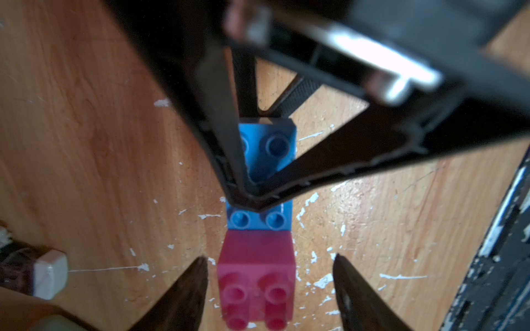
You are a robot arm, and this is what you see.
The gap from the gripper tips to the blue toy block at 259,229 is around 0.023 meters.
